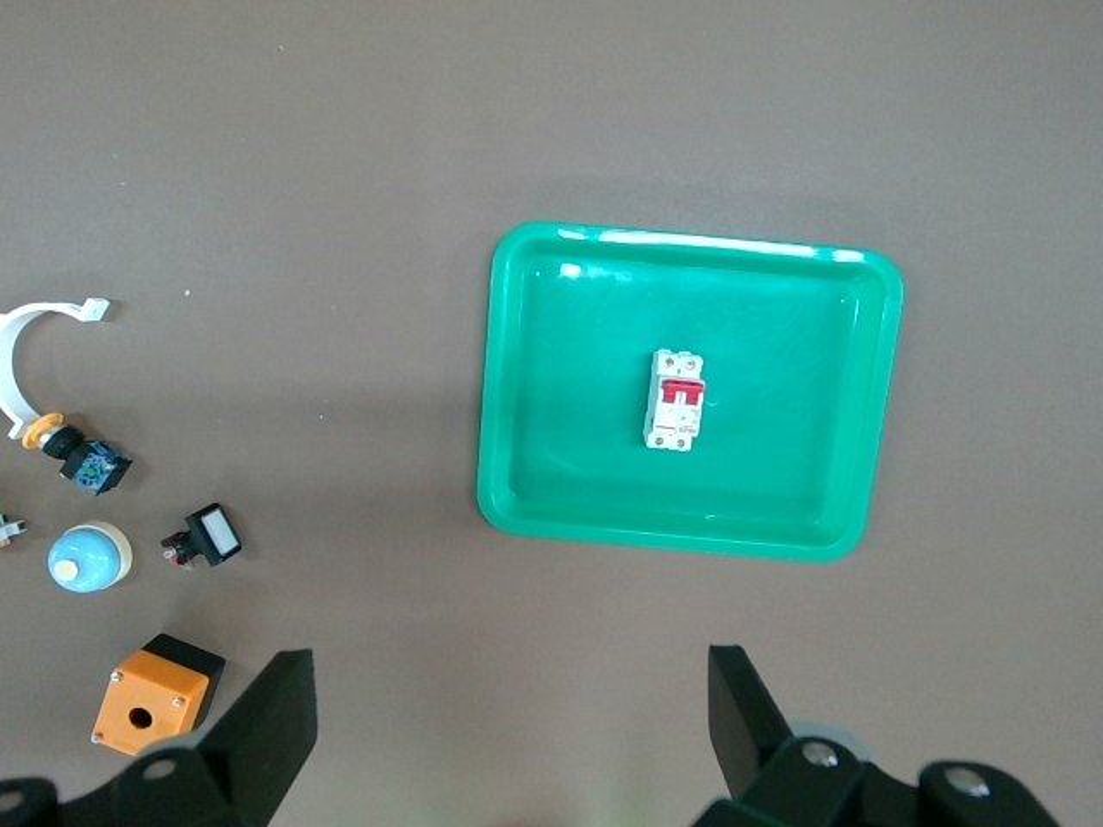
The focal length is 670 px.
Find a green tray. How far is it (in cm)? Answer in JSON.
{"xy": [790, 323], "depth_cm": 56.3}
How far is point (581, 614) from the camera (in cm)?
61.5
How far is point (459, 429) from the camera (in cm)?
59.1
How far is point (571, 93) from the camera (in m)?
0.54
